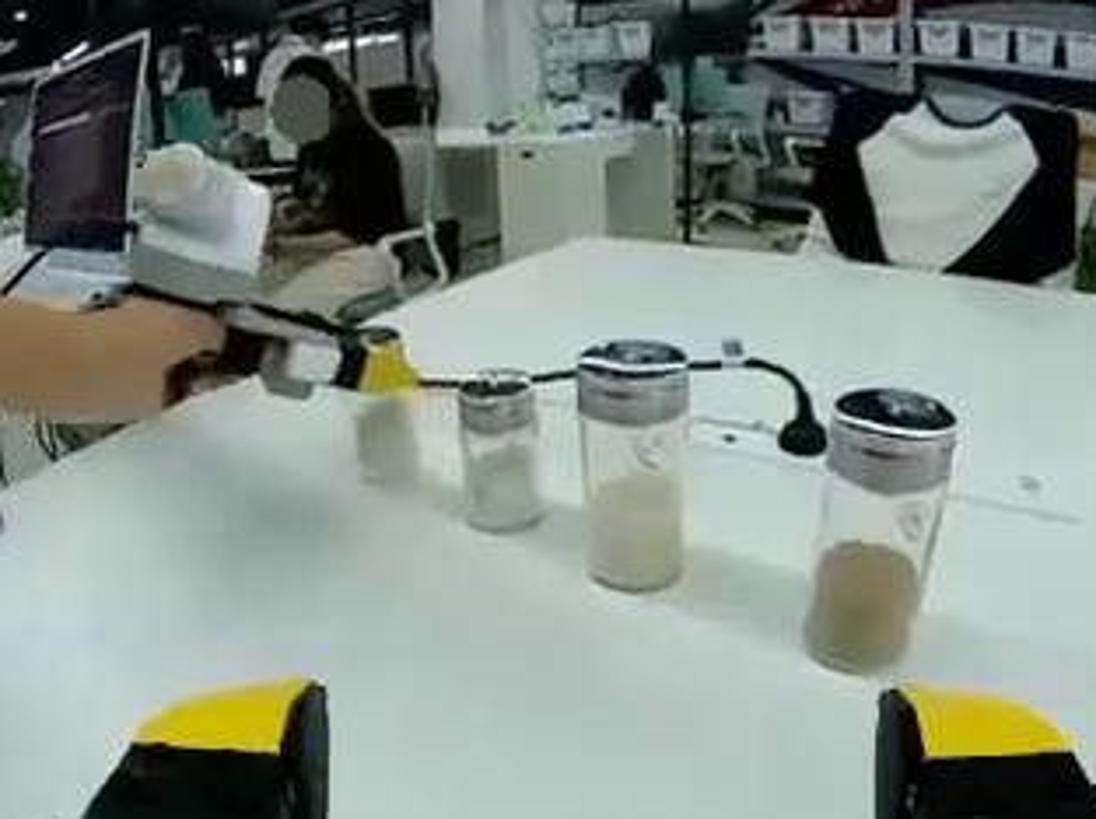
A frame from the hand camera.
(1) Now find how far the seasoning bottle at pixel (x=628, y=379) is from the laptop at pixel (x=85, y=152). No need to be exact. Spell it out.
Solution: sixty-nine centimetres
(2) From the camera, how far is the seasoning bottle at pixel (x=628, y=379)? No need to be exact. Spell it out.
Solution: thirty-four centimetres
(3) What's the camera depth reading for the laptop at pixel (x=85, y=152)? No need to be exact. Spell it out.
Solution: sixty-four centimetres
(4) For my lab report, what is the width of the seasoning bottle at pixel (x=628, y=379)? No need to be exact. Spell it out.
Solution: five centimetres
